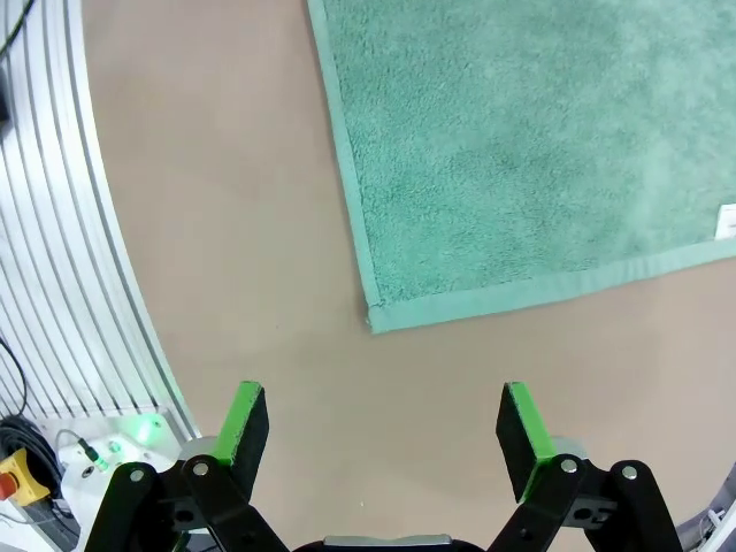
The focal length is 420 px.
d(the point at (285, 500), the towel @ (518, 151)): 12 inches
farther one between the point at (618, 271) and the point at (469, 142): the point at (618, 271)
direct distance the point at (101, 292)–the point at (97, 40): 11 inches
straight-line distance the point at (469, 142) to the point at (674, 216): 6 inches
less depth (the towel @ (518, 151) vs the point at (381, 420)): the towel @ (518, 151)
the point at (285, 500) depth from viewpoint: 12 inches
